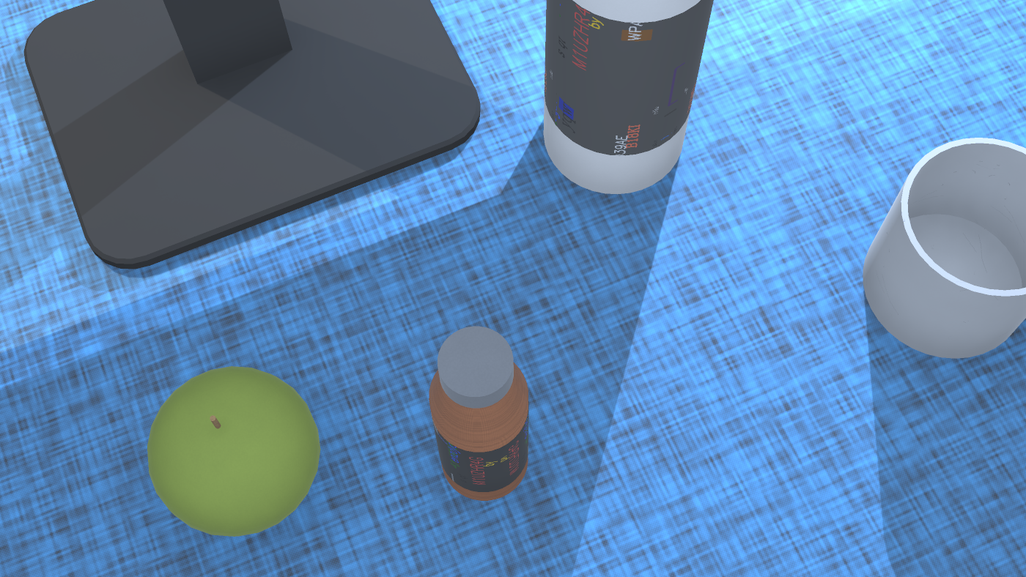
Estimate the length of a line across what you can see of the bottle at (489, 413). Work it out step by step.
Physical span ≈ 4.0 cm
Opposite edges: (431, 413), (528, 413)
Span in pixels = 528 − 431 = 97 px
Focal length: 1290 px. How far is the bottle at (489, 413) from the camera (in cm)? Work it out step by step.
Distance from the camera = focal length × physical span ÷ span in pixels = 1290 × 4.0 ÷ 97 = 53.2 cm
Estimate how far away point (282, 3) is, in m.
0.727
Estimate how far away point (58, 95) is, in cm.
70.3
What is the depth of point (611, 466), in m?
0.623
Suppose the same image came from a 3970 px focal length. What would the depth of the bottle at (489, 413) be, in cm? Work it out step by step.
Distance from the camera = focal length × physical span ÷ span in pixels = 3970 × 4.0 ÷ 97 = 163.7 cm
